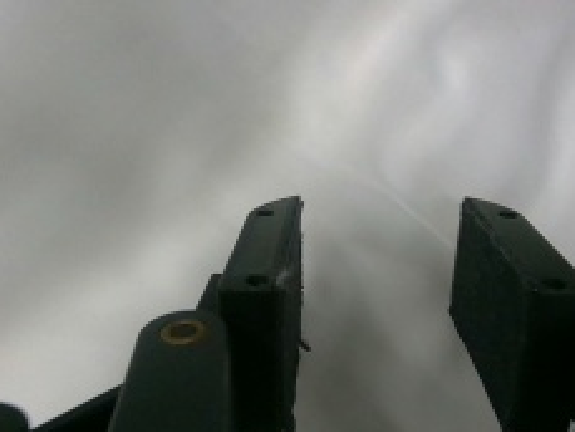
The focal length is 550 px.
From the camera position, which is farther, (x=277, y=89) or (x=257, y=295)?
(x=277, y=89)

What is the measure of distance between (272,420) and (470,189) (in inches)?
4.56

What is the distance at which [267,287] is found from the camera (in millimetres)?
76

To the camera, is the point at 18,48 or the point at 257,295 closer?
the point at 257,295

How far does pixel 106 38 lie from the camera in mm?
198

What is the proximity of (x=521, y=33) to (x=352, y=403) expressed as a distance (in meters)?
0.15

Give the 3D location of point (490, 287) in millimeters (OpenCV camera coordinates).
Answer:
(33, 11, 85)

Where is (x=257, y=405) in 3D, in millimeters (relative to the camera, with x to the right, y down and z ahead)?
(-4, 28, 79)

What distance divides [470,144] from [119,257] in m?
0.12

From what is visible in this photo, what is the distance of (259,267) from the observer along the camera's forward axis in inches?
3.23

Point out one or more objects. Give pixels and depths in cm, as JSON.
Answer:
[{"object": "cloth", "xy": [48, 109], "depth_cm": 18.4}]

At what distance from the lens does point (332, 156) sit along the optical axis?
0.582 ft

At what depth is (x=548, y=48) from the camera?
0.20m

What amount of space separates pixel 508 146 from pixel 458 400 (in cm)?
8.5

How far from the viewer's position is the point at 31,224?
16.6cm

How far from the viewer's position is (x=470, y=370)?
0.477ft

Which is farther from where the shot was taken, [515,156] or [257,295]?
[515,156]

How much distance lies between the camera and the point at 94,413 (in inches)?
2.71
